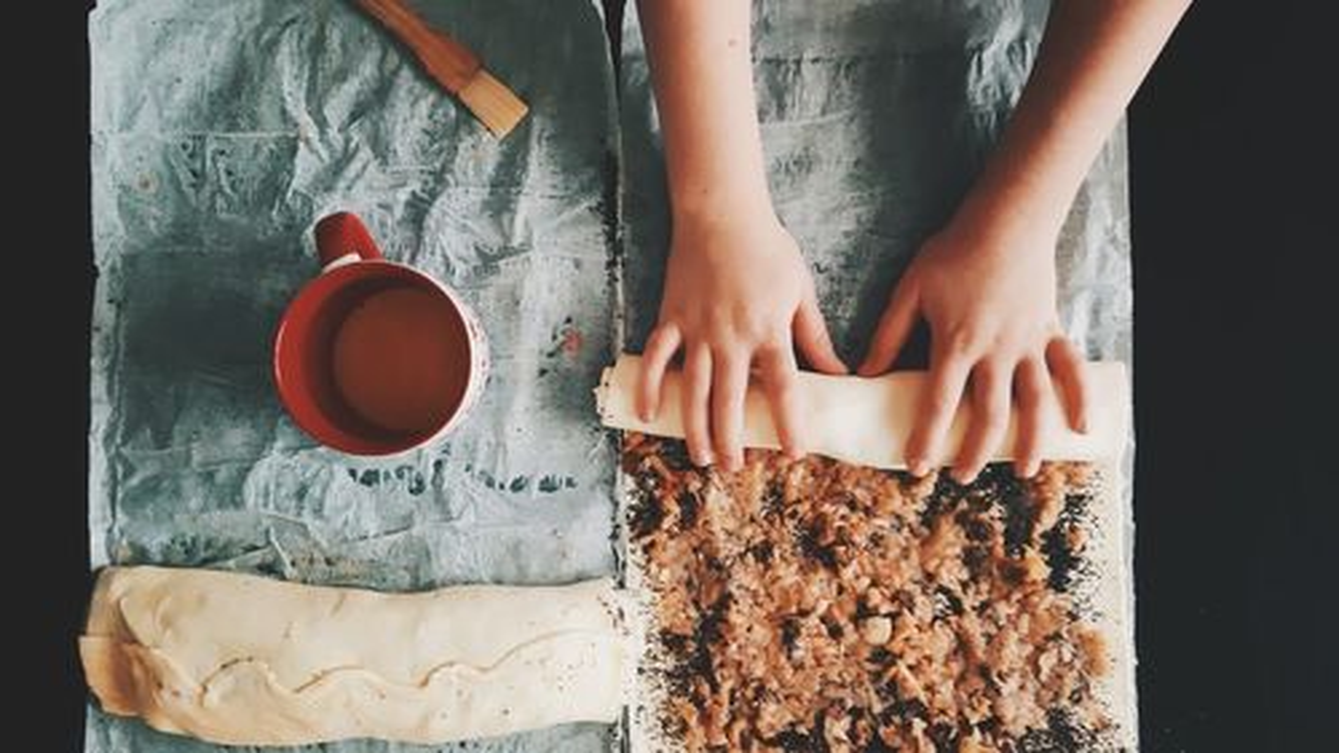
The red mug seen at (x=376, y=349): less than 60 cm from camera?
Nope.
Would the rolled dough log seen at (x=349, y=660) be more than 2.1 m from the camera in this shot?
Nope.
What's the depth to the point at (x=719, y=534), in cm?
Approximately 112.0 cm.
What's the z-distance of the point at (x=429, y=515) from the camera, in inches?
Approximately 44.7 in.
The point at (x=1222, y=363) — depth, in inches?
Approximately 44.6 in.
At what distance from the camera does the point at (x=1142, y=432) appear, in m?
Approximately 1.130 m.
